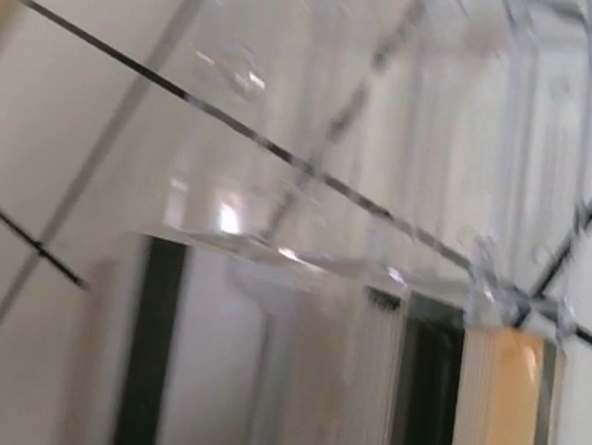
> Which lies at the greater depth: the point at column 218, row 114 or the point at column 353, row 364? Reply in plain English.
The point at column 218, row 114 is further away.
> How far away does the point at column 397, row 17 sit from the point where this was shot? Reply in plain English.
It's about 0.254 m away.
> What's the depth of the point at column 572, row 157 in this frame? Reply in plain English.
Somewhere near 0.217 m.
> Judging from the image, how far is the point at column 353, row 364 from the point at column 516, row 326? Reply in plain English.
Close to 0.085 m.
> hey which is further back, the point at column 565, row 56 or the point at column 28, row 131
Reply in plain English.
It's the point at column 28, row 131.
